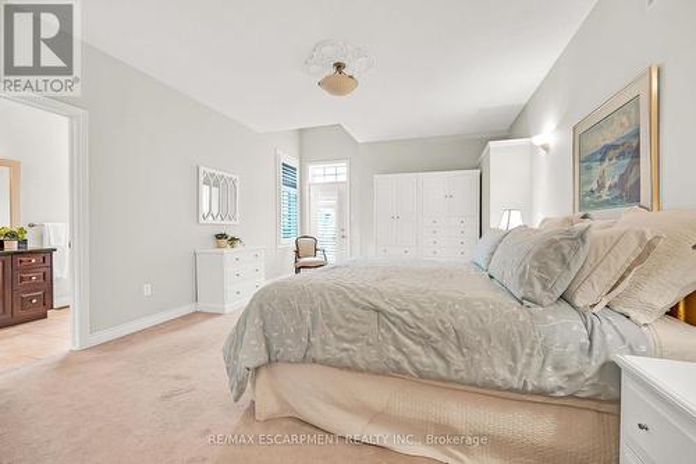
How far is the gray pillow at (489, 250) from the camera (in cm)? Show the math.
Edges: (500, 228), (478, 266)
Physical size ≈ 34.9 cm
Size in the image = √((500 − 478)² + (266 − 228)²) = 44 px
Focal length ≈ 310 px
Distance from the camera = focal length × physical size ÷ size in the image = 310 × 34.9 ÷ 44 = 245.9 cm
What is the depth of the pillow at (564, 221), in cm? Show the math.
Edges: (538, 223), (591, 217)
Physical size ≈ 38.0 cm
Size in the image = √((591 − 538)² + (223 − 217)²) = 53 px
Distance from the camera = focal length × physical size ÷ size in the image = 310 × 38.0 ÷ 53 = 222.3 cm
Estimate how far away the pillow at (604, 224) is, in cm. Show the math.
Edges: (592, 225), (615, 222)
Physical size ≈ 12.7 cm
Size in the image = √((615 − 592)² + (225 − 222)²) = 23 px
Distance from the camera = focal length × physical size ÷ size in the image = 310 × 12.7 ÷ 23 = 171.2 cm
